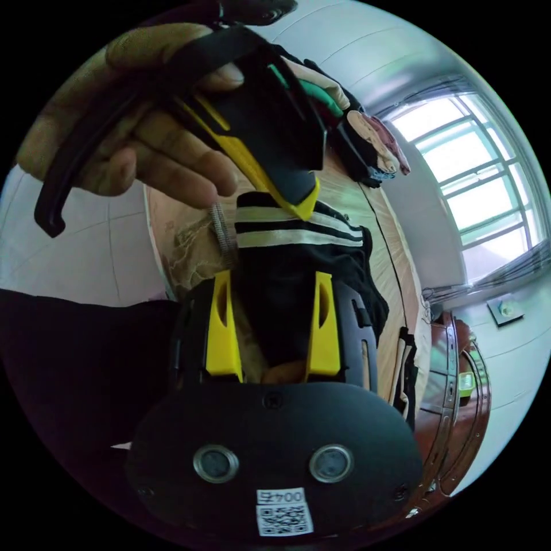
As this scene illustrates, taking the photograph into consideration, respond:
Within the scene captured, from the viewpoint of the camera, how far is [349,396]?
0.145 feet

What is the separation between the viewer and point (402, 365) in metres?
0.467

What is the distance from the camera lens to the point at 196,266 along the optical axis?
18.2 cm

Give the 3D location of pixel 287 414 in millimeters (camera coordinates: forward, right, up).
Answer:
(41, 3, -43)

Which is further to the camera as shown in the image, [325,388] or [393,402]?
[393,402]

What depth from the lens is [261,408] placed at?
1.67 inches

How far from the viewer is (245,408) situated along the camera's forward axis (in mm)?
42

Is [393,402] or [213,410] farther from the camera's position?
[393,402]

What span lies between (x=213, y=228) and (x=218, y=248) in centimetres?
2.8

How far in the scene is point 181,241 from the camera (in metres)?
0.184

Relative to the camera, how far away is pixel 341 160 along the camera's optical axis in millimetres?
608

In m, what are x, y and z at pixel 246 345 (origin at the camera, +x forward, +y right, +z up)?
(0.183, -0.037, -0.079)

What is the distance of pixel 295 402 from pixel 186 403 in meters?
0.039

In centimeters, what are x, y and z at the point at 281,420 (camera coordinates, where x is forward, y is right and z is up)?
(3.9, 0.1, -4.4)

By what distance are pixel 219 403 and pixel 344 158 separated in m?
0.895

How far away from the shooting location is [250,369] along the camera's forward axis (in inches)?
7.15

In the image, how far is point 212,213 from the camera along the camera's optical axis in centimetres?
18.4

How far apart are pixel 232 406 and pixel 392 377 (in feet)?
2.251

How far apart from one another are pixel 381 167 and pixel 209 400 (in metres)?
0.900

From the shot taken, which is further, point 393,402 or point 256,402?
point 393,402
